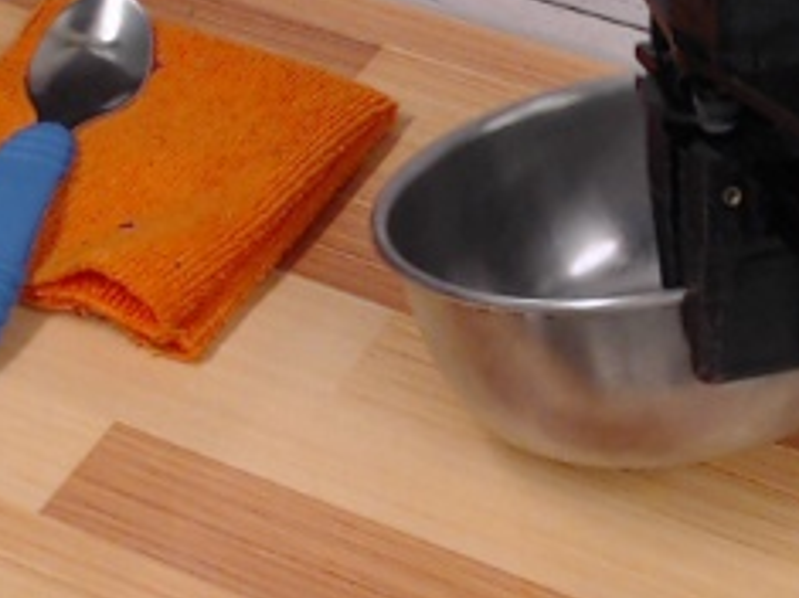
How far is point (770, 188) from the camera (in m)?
0.357
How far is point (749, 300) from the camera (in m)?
0.368
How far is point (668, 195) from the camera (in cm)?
38.8
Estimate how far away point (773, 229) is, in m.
0.361
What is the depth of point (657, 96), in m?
0.384
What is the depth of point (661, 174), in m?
0.389
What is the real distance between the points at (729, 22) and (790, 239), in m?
0.040
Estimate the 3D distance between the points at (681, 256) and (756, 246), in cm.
3.2
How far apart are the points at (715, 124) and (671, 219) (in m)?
0.020
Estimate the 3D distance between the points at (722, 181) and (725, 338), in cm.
3.3
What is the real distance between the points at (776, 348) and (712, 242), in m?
0.027
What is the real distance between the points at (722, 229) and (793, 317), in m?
0.029
